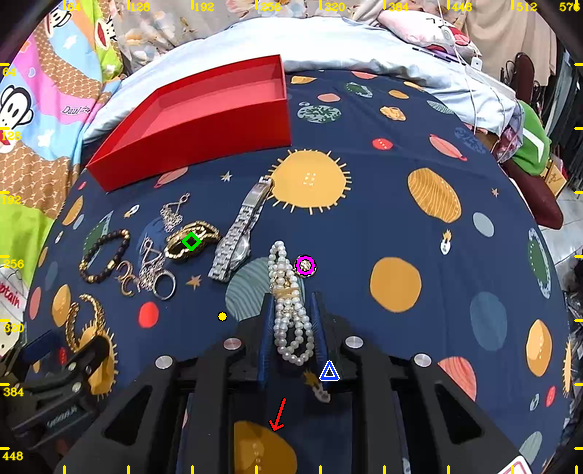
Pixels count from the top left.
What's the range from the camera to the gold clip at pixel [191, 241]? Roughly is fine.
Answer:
15cm, roughly.
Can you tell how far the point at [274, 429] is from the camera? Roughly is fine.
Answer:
9cm, roughly.
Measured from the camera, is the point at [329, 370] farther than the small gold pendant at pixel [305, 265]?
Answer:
no
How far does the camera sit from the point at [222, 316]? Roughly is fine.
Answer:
It's about 13cm away.
